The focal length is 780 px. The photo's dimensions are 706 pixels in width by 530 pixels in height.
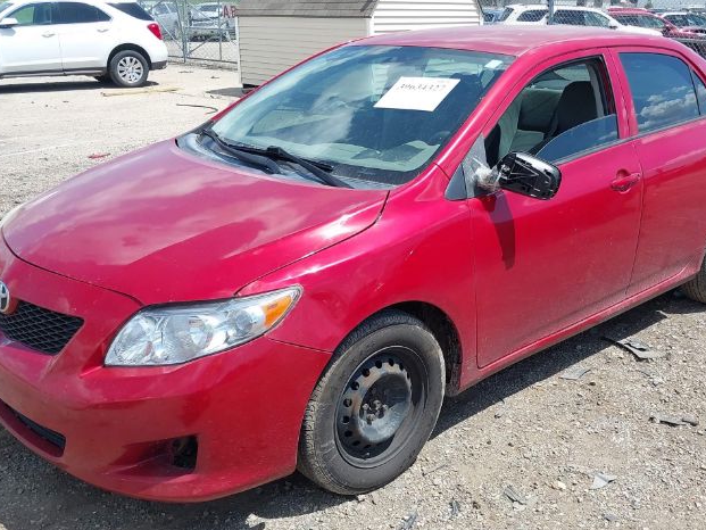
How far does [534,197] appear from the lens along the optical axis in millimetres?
3298

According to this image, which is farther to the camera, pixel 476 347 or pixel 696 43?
pixel 696 43

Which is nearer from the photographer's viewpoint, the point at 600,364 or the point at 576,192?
the point at 576,192

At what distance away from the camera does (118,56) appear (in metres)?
16.4

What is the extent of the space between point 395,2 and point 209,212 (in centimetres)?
1191

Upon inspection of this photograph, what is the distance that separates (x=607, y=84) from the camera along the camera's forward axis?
3.98 m

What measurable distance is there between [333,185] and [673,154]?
2086 millimetres

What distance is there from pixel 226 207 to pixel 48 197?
1.02m

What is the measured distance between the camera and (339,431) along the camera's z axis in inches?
117

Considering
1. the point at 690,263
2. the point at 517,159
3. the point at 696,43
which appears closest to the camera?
the point at 517,159

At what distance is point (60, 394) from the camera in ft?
8.58

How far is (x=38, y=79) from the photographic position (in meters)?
18.6

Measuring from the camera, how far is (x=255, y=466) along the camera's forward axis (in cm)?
274

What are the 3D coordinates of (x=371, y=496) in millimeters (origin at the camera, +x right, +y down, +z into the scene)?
(75, 951, 3155)

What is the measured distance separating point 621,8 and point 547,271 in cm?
2617

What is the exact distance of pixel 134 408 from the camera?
2.54m

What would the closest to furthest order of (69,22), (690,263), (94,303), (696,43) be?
(94,303) < (690,263) < (69,22) < (696,43)

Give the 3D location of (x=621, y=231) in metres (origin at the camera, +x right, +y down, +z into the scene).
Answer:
(1.36, -0.17, 3.88)

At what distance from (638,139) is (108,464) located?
3005 mm

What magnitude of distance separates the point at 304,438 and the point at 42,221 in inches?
56.5

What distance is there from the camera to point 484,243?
3.24 metres

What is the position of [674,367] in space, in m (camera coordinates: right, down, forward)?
(1.81, 0.58, 4.26)

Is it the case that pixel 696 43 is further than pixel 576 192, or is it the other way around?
pixel 696 43
